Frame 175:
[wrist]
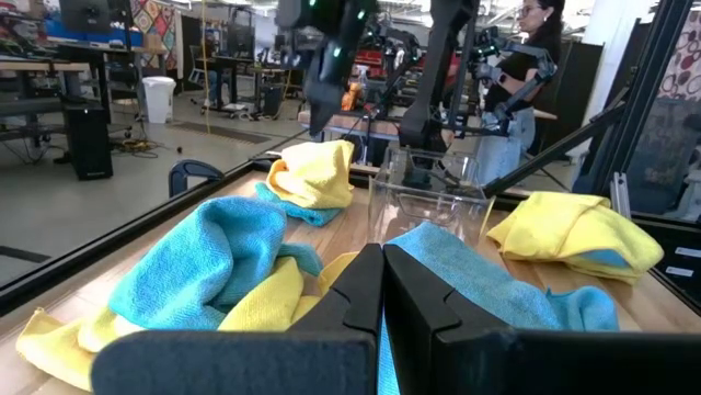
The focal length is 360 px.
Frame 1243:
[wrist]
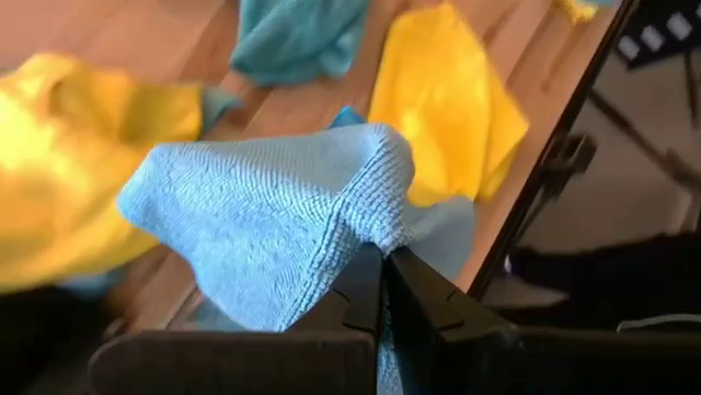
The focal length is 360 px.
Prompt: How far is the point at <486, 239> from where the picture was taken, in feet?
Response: 1.4 ft

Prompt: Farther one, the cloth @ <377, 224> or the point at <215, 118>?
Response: The point at <215, 118>

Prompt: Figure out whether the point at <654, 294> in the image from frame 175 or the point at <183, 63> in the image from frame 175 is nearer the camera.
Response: The point at <654, 294> in the image from frame 175

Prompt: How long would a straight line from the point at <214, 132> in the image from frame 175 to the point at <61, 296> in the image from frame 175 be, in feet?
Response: 15.6 ft

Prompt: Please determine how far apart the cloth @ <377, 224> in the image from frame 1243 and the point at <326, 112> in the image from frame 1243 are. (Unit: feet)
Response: 1.0 ft

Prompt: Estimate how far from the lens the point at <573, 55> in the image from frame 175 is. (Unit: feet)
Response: 11.4 ft

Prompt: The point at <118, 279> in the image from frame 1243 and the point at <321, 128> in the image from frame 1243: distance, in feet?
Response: 0.8 ft

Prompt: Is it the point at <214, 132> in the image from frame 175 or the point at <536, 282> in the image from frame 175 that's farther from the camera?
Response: The point at <214, 132> in the image from frame 175

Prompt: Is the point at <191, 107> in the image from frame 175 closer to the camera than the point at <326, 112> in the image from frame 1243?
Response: Nope

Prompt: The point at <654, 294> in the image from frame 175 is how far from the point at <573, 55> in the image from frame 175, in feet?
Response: 12.5 ft

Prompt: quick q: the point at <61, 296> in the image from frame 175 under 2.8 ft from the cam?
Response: Yep

